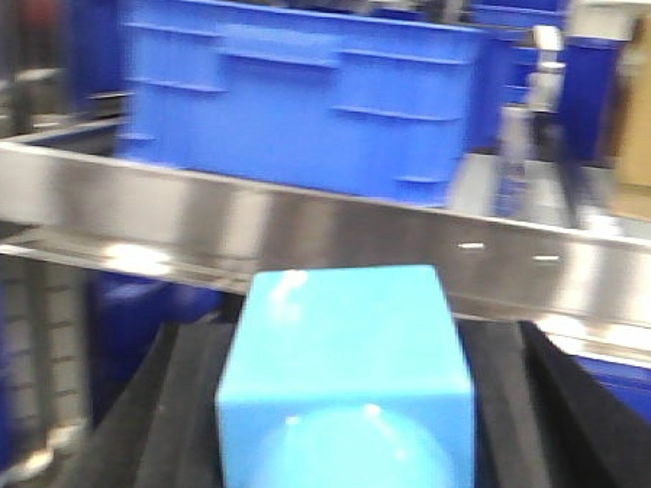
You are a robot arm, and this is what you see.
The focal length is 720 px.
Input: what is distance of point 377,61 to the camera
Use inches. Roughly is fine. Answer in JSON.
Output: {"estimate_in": 24}
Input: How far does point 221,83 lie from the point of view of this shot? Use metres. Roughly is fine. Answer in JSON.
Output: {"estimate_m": 0.64}
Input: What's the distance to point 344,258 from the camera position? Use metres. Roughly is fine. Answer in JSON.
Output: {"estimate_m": 0.62}
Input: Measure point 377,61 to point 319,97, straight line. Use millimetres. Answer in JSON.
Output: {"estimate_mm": 60}
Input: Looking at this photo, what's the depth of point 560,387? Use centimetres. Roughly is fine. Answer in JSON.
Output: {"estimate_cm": 9}
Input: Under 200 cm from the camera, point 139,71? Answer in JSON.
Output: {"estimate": true}
